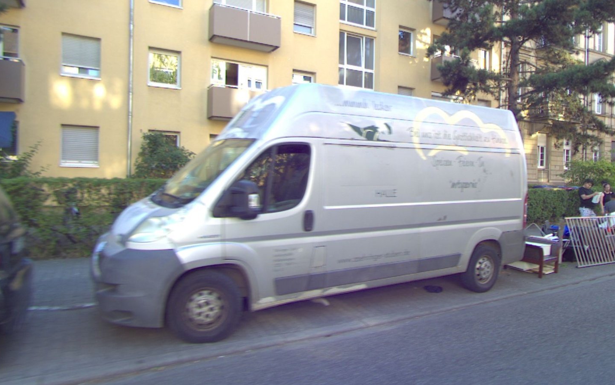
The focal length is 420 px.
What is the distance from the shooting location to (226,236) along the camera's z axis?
4179mm

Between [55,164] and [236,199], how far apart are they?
12141mm

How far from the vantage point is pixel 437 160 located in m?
5.52

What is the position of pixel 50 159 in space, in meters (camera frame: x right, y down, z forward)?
(-7.97, -1.00, 13.79)

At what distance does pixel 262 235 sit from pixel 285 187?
0.63 metres

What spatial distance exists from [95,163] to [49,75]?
287cm

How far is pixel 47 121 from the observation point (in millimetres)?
13698

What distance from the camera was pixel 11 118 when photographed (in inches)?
526

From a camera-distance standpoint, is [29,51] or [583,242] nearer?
[583,242]

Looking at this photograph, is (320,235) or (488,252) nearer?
(320,235)

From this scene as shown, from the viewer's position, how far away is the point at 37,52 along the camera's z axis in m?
13.5

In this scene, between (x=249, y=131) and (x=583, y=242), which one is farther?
(x=583, y=242)

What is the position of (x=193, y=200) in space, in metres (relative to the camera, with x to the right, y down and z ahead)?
(-1.06, 0.07, 4.06)

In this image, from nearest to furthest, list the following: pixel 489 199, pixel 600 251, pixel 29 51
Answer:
pixel 489 199, pixel 600 251, pixel 29 51

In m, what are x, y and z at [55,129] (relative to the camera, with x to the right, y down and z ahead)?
(-7.88, -1.93, 13.87)

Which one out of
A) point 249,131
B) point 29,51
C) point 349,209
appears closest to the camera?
point 249,131

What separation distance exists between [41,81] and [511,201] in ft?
45.5

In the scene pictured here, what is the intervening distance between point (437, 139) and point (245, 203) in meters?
2.88

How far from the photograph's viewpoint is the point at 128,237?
13.6 ft

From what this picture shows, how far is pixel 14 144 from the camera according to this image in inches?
526

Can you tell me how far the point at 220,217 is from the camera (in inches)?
164

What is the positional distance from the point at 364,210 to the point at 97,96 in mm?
12323

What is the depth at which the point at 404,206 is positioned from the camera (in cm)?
523
